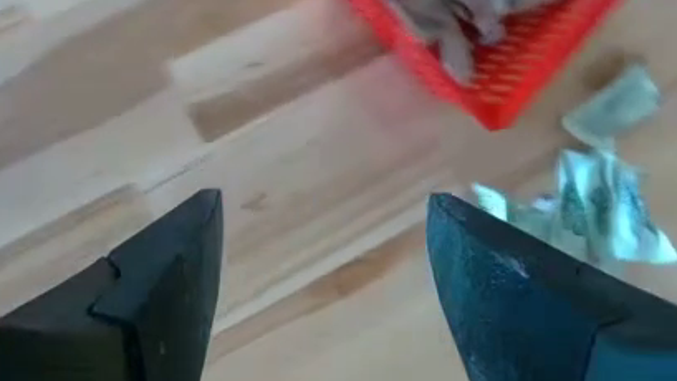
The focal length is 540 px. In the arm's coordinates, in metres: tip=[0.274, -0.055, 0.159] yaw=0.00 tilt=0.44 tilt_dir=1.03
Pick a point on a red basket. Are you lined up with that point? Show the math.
Red basket: pixel (517, 65)
Going straight down, the gripper lands at: (229, 174)
Error right in the image ≈ 0.132 m
Error up in the image ≈ 0.053 m
Image right, in the arm's axes = (cos(yaw), sin(yaw)) = (cos(0.00), sin(0.00)) = (1.000, 0.000)
Image up, in the arm's axes = (-sin(yaw), cos(yaw)) = (0.000, 1.000)
Move = error right × image right + error up × image up = 0.132 × (1.000, 0.000) + 0.053 × (0.000, 1.000) = (0.132, 0.053) m
Target = tip + move = (0.274, -0.055) + (0.132, 0.053) = (0.406, -0.002) m
Length of the move = √(0.132² + 0.053²) = 0.142 m
Lined up (within 0.02 m)? 0.142 ≥ 0.02, so no
